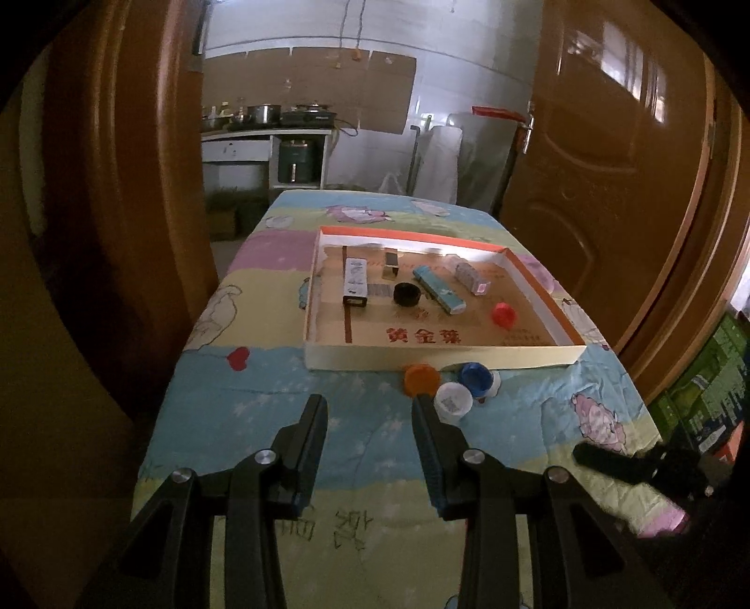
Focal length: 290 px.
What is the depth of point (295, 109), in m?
1.299
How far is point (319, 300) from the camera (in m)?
0.302
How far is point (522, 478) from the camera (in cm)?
6.8
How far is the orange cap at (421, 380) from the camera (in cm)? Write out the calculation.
Real size ≈ 3.3 cm
Opposite edges: (402, 380), (441, 380)
Apparent size = 441 - 402 = 39 px
Depth = focal length * real size / apparent size = 290 * 3.3 / 39 = 24.5 cm
